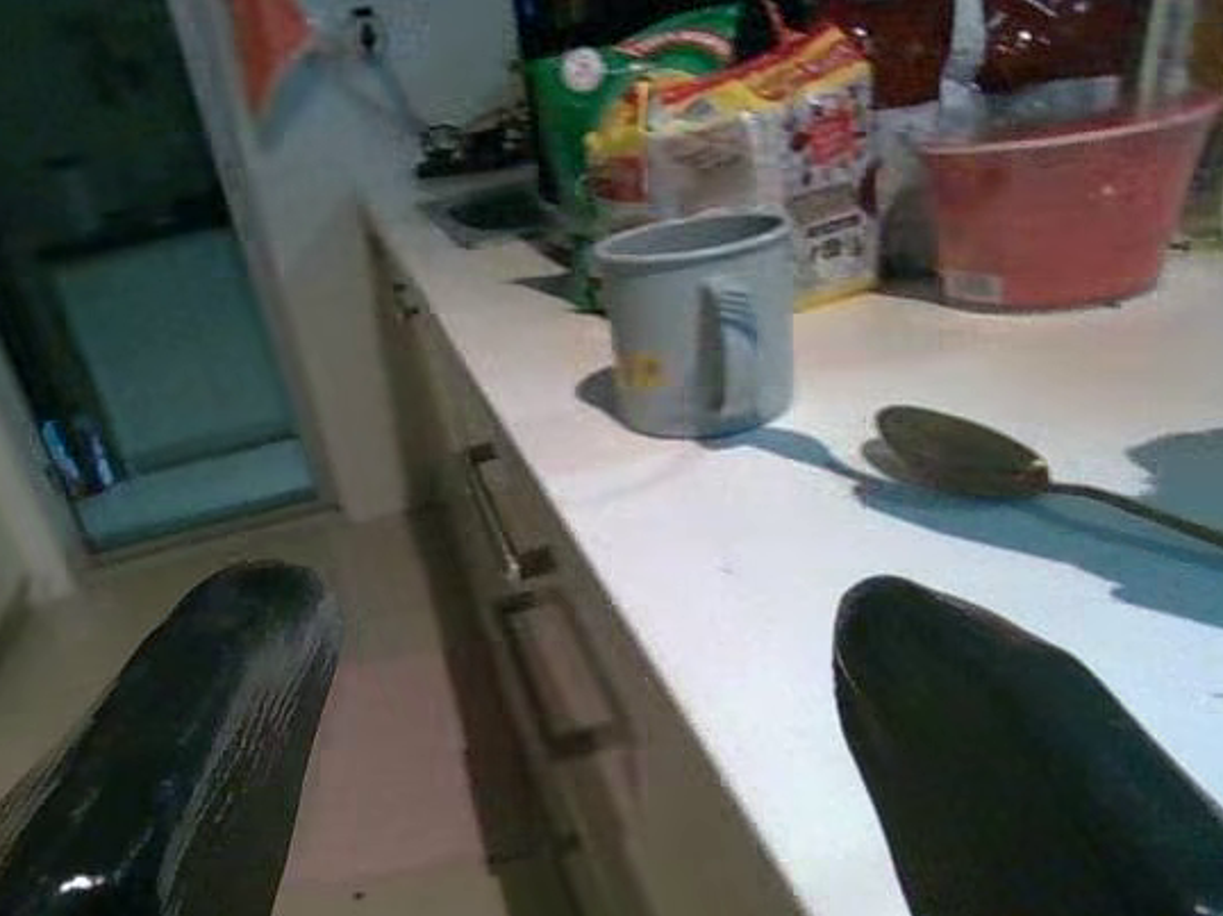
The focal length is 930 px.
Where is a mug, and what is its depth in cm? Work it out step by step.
Position in the image: (692, 323)
Endpoints: (610, 336), (793, 305)
Size in the image = √((793 − 610)² + (336 − 305)²) = 186 px
True size ≈ 7.7 cm
Depth = focal length × true size ÷ size in the image = 930 × 7.7 ÷ 186 = 38.5 cm
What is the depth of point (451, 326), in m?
0.656
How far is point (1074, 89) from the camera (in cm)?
49.9
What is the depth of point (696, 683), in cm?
25.1
